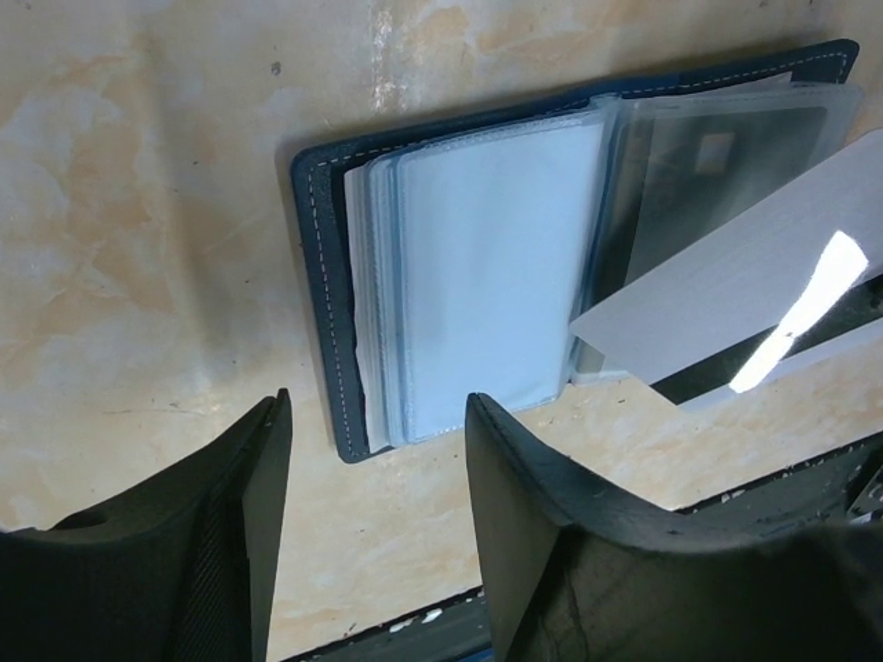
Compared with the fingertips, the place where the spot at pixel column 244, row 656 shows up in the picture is lower.
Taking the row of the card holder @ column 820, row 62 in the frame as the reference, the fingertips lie below it.
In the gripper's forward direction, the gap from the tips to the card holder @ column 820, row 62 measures 8 cm.
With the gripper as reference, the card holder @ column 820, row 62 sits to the right.
